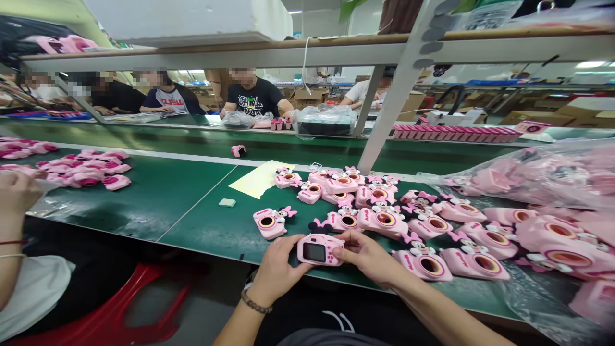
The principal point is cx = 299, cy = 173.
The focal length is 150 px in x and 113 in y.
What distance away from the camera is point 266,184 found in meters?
0.544

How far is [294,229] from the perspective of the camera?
411 mm

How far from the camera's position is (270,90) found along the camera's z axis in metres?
1.301

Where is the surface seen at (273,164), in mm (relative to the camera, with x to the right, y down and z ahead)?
(-114, -55, 662)

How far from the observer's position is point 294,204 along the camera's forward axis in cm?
46.6

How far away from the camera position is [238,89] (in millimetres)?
1324

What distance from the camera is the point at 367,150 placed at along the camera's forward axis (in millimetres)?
499

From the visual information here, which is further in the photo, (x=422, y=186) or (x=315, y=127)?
(x=315, y=127)

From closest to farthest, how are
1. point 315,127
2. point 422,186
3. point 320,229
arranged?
point 320,229 → point 422,186 → point 315,127

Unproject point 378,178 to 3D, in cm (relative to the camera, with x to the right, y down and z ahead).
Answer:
(22.9, 1.8, 44.0)

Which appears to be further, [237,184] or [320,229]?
[237,184]

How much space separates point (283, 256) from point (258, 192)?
0.913 ft

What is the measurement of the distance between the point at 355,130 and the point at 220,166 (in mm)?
774

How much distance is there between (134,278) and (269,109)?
164.5 cm

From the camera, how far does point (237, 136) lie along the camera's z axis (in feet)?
3.721

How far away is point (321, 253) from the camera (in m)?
0.294

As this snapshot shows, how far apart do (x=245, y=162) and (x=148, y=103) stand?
197.1 centimetres

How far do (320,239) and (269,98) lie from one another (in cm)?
154.0

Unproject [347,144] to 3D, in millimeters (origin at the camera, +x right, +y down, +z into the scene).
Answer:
(287, -232, 909)

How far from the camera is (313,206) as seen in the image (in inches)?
18.23

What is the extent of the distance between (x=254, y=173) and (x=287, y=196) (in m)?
0.205

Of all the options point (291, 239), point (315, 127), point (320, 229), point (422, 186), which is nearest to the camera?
point (291, 239)

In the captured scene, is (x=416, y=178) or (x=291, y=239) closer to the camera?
(x=291, y=239)
